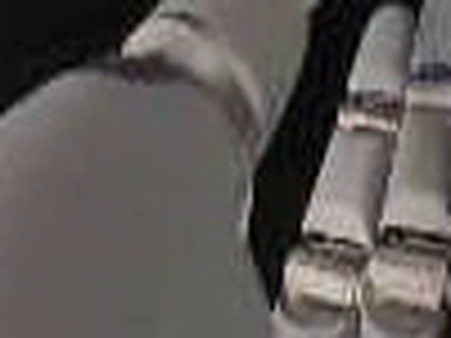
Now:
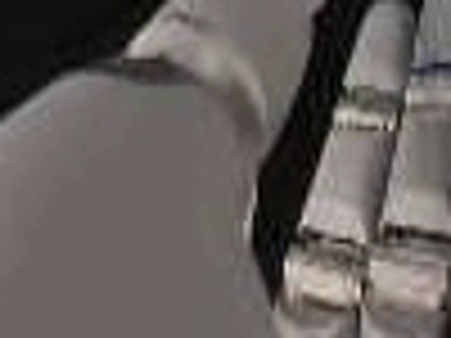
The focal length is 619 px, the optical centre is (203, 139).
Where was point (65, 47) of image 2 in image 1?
[61, 41]
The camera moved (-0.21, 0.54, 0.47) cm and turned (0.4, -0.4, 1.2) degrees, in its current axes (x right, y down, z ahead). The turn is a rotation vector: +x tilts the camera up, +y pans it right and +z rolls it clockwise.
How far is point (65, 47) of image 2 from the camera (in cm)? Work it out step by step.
Match in image 1: (61, 41)
Lens distortion: too large to triangulate
Depth ≈ 81.2 cm
